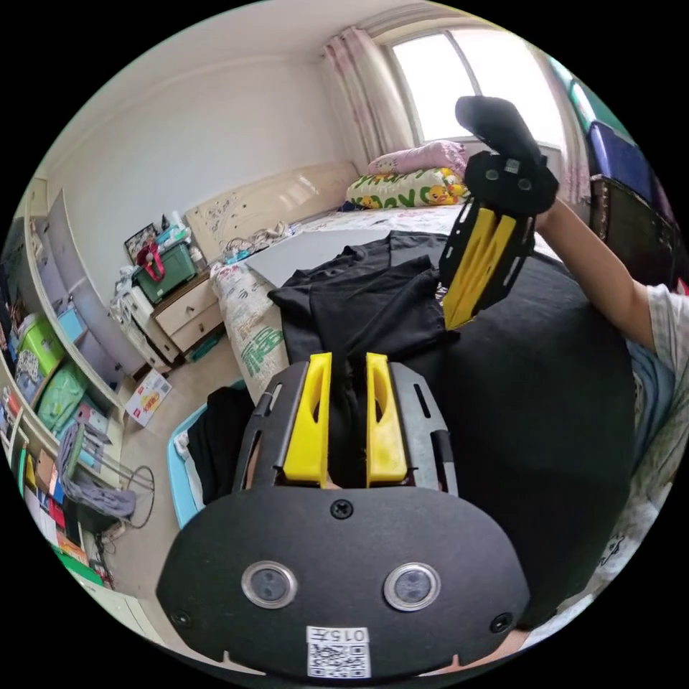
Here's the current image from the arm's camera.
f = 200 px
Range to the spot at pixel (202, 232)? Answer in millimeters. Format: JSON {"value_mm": 1625}
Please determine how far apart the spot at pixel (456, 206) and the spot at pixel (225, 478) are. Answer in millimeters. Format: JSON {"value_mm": 2026}
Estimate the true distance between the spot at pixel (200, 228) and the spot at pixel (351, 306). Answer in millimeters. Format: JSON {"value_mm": 2372}
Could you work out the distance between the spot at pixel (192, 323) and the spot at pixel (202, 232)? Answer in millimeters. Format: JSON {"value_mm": 1064}
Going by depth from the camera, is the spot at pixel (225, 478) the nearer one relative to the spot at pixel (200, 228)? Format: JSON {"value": true}
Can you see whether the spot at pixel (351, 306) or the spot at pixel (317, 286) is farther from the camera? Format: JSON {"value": "spot at pixel (317, 286)"}
